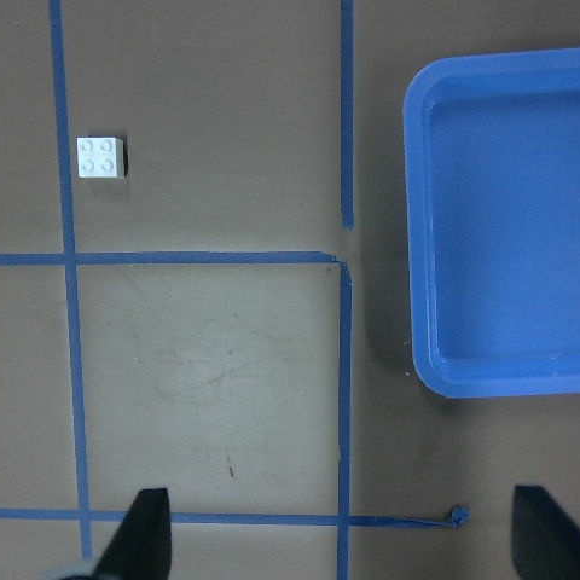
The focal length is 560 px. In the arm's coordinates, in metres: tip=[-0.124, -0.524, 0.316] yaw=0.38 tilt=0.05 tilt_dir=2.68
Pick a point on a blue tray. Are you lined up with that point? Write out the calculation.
Blue tray: at (545, 156)
Spot straight below the gripper: (330, 329)
Gap right in the image ≈ 0.178 m
Gap up in the image ≈ 0.140 m
Image right, in the arm's axes = (cos(yaw), sin(yaw)) = (cos(0.38), sin(0.38)) = (0.929, 0.371)
Image up, in the arm's axes = (-sin(yaw), cos(yaw)) = (-0.371, 0.929)
Move = gap right · image right + gap up · image up = 0.178 · (0.929, 0.371) + 0.140 · (-0.371, 0.929) = (0.113, 0.196) m
Target = tip + move = (-0.124, -0.524) + (0.113, 0.196) = (-0.011, -0.328) m
Length of the move = √(0.113² + 0.196²) = 0.226 m
Lined up (within 0.02 m)? 0.226 ≥ 0.02, so no
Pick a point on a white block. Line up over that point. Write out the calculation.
White block: at (99, 154)
Spot straight below the gripper: (330, 329)
Gap right in the image ≈ -0.190 m
Gap up in the image ≈ 0.153 m
Image right, in the arm's axes = (cos(yaw), sin(yaw)) = (cos(0.38), sin(0.38)) = (0.929, 0.371)
Image up, in the arm's axes = (-sin(yaw), cos(yaw)) = (-0.371, 0.929)
Move = gap right · image right + gap up · image up = -0.190 · (0.929, 0.371) + 0.153 · (-0.371, 0.929) = (-0.233, 0.072) m
Target = tip + move = (-0.124, -0.524) + (-0.233, 0.072) = (-0.357, -0.452) m
Length of the move = √((-0.233)² + 0.072²) = 0.244 m
Lined up to begin with (within 0.02 m)? 0.244 ≥ 0.02, so no
